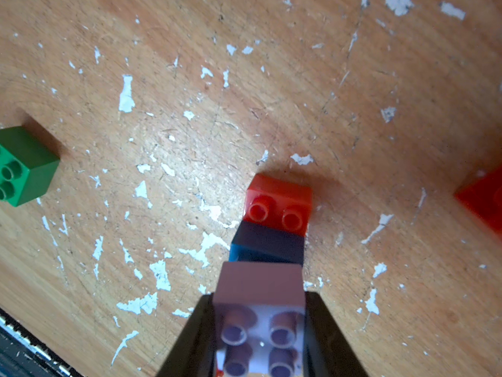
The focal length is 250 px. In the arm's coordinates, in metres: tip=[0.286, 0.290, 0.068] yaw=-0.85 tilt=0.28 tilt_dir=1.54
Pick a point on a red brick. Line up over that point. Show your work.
Red brick: at (278, 203)
Going straight down, the gripper lands at: (262, 307)
Offset right in the image ≈ 0.001 m
Offset up in the image ≈ 0.025 m
Image right, in the arm's axes = (cos(yaw), sin(yaw)) = (cos(-0.85), sin(-0.85)) = (0.660, -0.751)
Image up, in the arm's axes = (-sin(yaw), cos(yaw)) = (0.751, 0.660)
Move = offset right × image right + offset up × image up = 0.001 × (0.660, -0.751) + 0.025 × (0.751, 0.660) = (0.019, 0.016) m
Target = tip + move = (0.286, 0.290) + (0.019, 0.016) = (0.305, 0.306) m
Distance to move = √(0.019² + 0.016²) = 0.025 m
Lined up before the move (within 0.02 m)? 0.025 ≥ 0.02, so no
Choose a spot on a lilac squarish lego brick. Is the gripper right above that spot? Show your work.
Lilac squarish lego brick: at (260, 333)
Going straight down, the gripper lands at: (262, 307)
Offset right in the image ≈ 0.001 m
Offset up in the image ≈ -0.003 m
Image right, in the arm's axes = (cos(yaw), sin(yaw)) = (cos(-0.85), sin(-0.85)) = (0.660, -0.751)
Image up, in the arm's axes = (-sin(yaw), cos(yaw)) = (0.751, 0.660)
Move = offset right × image right + offset up × image up = 0.001 × (0.660, -0.751) + (-0.003) × (0.751, 0.660) = (-0.002, -0.003) m
Target = tip + move = (0.286, 0.290) + (-0.002, -0.003) = (0.284, 0.287) m
Distance to move = √((-0.002)² + (-0.003)²) = 0.004 m
Lined up (within 0.02 m)? 0.004 < 0.02, so yes
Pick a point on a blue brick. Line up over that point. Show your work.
Blue brick: at (266, 246)
Going straight down, the gripper lands at: (262, 307)
Offset right in the image ≈ -0.003 m
Offset up in the image ≈ 0.012 m
Image right, in the arm's axes = (cos(yaw), sin(yaw)) = (cos(-0.85), sin(-0.85)) = (0.660, -0.751)
Image up, in the arm's axes = (-sin(yaw), cos(yaw)) = (0.751, 0.660)
Move = offset right × image right + offset up × image up = -0.003 × (0.660, -0.751) + 0.012 × (0.751, 0.660) = (0.007, 0.010) m
Target = tip + move = (0.286, 0.290) + (0.007, 0.010) = (0.293, 0.300) m
Distance to move = √(0.007² + 0.010²) = 0.012 m
Lined up before the move (within 0.02 m)? 0.012 < 0.02, so yes
